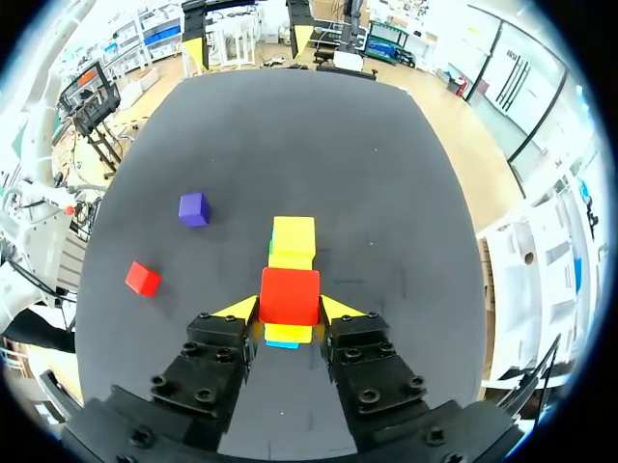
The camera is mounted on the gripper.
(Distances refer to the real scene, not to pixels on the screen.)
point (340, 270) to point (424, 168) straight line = 25cm
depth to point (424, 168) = 31cm
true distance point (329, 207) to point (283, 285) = 18cm
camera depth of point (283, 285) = 10cm
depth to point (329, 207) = 26cm
